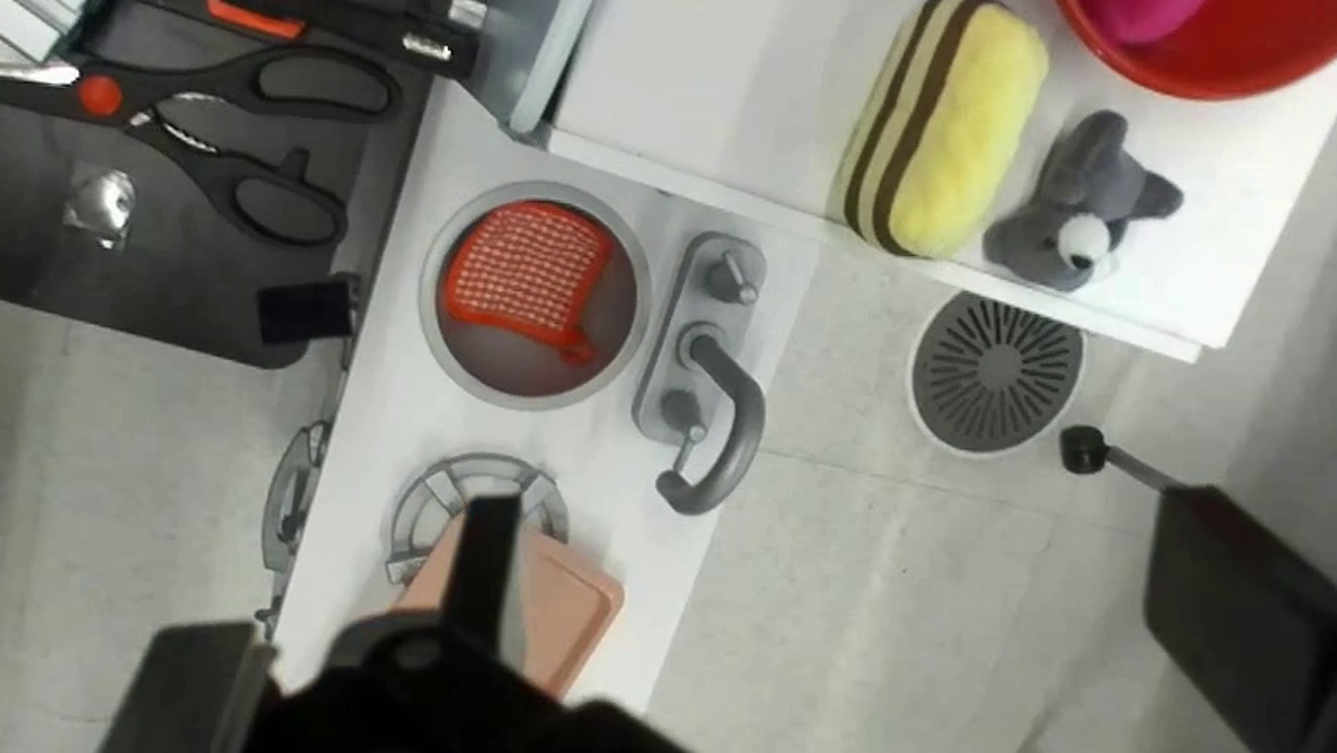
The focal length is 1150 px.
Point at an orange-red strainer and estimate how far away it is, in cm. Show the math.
Pixel: (530, 261)
Edge pixels: (460, 243), (590, 292)
Span in the image = sqrt((590 - 460)^2 + (292 - 243)^2) = 139 px
True span ≈ 10.2 cm
Distance from the camera = focal length * true span / span in the image = 1150 * 10.2 / 139 = 84.4 cm
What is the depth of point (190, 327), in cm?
51.6
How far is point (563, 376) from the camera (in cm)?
84.2
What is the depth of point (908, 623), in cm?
150.3
